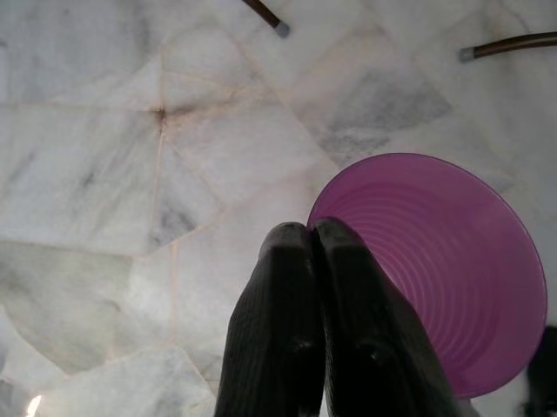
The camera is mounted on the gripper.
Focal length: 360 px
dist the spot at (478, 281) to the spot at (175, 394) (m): 0.720
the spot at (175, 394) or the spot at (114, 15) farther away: spot at (114, 15)
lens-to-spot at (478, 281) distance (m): 0.144
